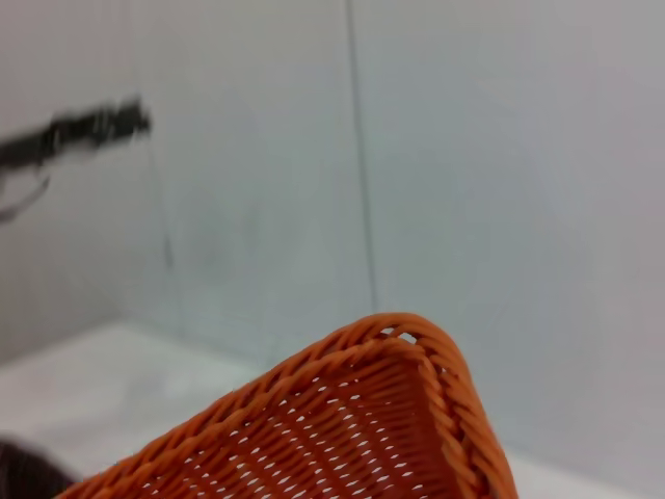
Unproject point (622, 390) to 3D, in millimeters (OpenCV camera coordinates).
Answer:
(234, 115, 524)

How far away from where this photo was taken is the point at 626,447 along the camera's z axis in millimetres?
537

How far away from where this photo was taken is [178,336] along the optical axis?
0.98m

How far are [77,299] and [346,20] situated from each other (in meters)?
0.83

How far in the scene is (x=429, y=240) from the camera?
60.7 cm

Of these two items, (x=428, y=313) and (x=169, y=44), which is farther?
(x=169, y=44)

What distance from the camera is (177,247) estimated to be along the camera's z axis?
91.0cm

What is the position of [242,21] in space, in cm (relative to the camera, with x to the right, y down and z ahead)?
(-10.5, -25.0, 68.9)

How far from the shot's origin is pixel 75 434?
780 millimetres

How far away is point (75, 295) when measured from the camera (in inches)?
46.63

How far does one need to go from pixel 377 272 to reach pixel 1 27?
816 mm

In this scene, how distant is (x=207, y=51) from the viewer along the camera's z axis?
741 mm

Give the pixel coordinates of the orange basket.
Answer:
(343,426)

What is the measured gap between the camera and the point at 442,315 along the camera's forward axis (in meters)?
0.62

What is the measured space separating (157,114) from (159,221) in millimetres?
159

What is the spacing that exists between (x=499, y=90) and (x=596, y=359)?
238 mm

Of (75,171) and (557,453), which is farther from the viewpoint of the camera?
(75,171)

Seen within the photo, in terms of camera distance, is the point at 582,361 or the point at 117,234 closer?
the point at 582,361
